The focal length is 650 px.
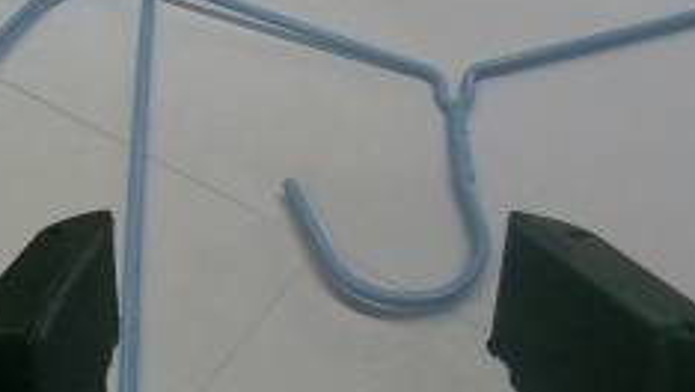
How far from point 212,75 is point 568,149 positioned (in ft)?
0.417

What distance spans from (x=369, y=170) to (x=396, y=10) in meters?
0.089

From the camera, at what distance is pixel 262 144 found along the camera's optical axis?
220 mm

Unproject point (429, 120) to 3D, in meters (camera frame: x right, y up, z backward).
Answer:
(0.027, 0.026, -0.229)

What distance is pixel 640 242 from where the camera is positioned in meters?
0.198

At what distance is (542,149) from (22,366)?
0.616ft

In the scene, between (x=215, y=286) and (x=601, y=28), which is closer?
(x=215, y=286)

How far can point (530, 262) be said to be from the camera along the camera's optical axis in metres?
0.096

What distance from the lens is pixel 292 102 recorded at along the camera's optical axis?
0.233m

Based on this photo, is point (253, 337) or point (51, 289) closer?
point (51, 289)

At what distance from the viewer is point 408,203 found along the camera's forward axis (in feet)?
0.672

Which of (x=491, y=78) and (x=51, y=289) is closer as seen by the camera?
(x=51, y=289)

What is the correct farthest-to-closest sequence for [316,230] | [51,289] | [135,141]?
[135,141] → [316,230] → [51,289]

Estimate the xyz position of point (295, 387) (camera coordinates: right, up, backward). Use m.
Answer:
(-0.014, -0.049, -0.164)

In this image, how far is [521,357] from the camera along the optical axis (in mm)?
98

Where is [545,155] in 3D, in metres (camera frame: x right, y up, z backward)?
(0.062, 0.013, -0.219)

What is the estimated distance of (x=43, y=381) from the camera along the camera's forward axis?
0.064 meters

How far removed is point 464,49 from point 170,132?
0.114 meters

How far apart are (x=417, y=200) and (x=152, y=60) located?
120 millimetres

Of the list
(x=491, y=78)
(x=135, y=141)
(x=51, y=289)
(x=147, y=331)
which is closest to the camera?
(x=51, y=289)

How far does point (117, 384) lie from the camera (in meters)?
0.162

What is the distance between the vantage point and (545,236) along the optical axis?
0.096 meters

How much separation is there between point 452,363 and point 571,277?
0.294 ft
